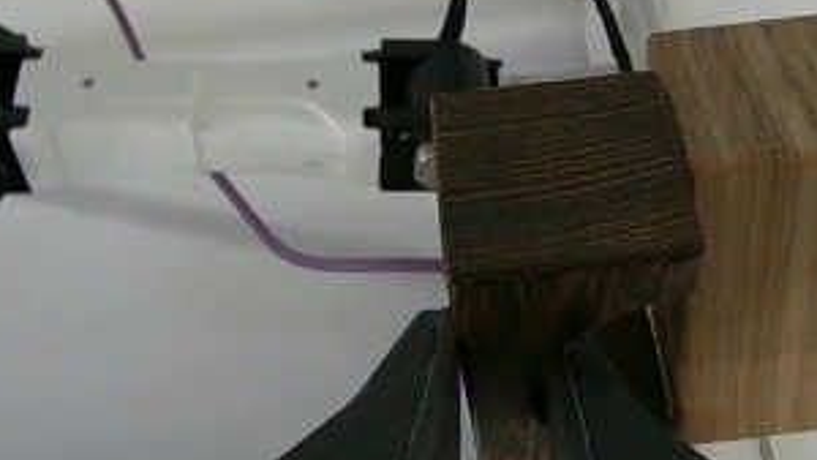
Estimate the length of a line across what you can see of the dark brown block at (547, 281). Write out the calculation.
True span: about 2.8 cm
Opposite edges: (453, 295), (698, 260)
Span in the image = sqrt((698 - 453)^2 + (295 - 260)^2) = 247 px
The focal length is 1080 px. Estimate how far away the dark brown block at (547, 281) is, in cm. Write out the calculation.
Depth = focal length * true span / span in the image = 1080 * 2.8 / 247 = 12.2 cm
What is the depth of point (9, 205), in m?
1.173
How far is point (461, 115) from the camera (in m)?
0.137
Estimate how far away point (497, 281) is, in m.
0.123
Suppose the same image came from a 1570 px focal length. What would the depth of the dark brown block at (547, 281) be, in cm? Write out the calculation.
Depth = focal length * true span / span in the image = 1570 * 2.8 / 247 = 17.8 cm
